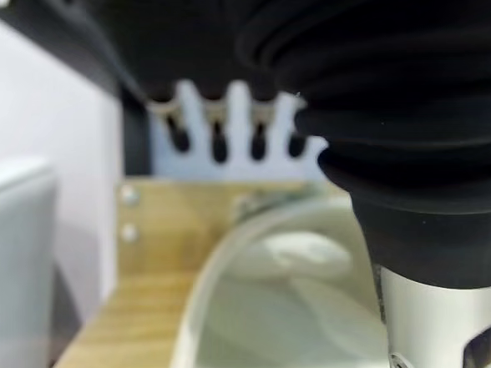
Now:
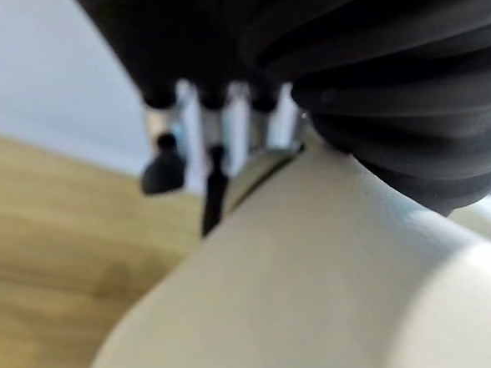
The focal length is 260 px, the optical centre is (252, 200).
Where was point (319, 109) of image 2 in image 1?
on the gripper
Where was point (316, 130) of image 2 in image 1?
on the gripper
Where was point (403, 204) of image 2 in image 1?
out of view
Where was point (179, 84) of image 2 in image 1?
on the gripper
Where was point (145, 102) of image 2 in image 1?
on the gripper
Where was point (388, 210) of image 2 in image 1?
out of view
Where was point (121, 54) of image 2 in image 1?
on the gripper
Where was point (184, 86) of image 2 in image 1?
on the gripper
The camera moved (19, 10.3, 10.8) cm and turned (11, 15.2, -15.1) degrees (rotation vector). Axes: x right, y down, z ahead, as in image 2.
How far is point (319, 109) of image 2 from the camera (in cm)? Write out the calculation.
Match in image 1: it moves with the camera, so can't triangulate
Depth ≈ 7.1 cm
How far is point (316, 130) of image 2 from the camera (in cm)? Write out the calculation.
Match in image 1: it moves with the camera, so can't triangulate
Depth ≈ 7.9 cm
